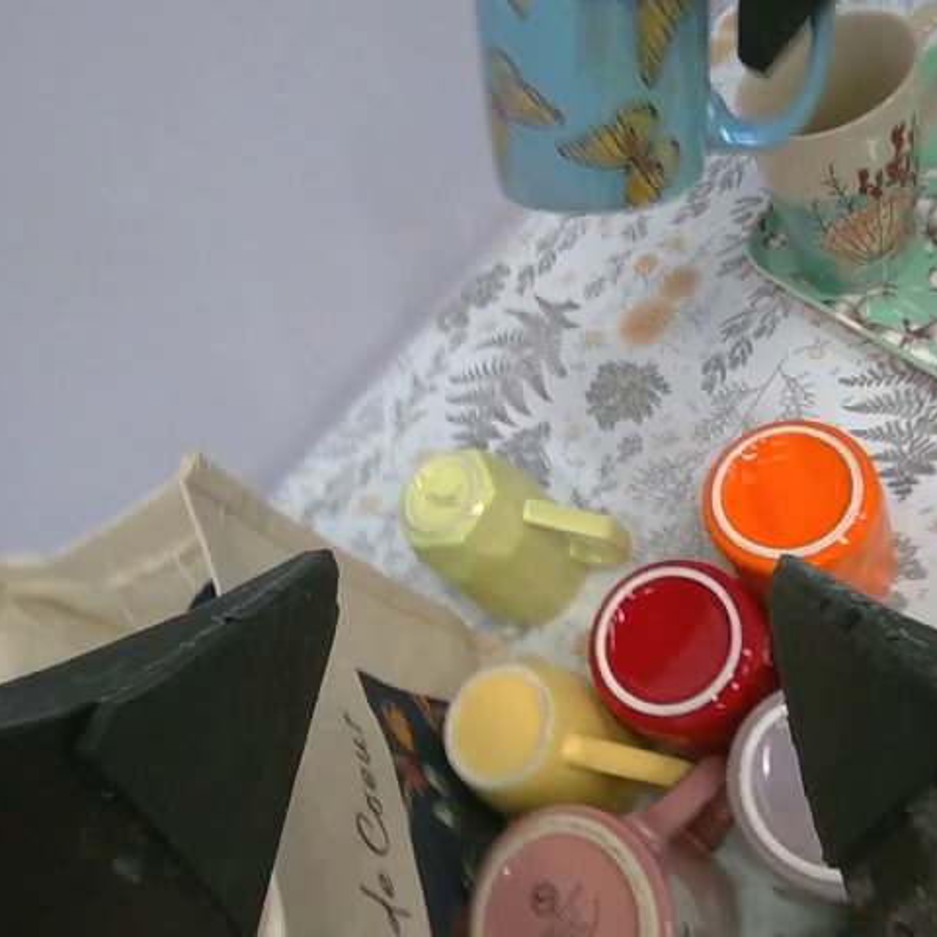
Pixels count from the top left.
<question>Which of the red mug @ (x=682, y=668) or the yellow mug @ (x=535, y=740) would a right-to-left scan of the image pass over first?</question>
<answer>the red mug</answer>
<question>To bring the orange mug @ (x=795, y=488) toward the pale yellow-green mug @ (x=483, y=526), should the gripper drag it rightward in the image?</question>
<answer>no</answer>
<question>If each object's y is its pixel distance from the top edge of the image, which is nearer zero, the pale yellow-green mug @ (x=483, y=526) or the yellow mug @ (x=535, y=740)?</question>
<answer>the pale yellow-green mug</answer>
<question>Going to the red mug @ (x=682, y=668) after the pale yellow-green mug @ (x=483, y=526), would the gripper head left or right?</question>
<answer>right</answer>
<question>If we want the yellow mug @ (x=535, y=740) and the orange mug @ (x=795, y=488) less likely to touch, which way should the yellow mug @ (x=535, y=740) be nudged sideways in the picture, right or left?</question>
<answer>left</answer>
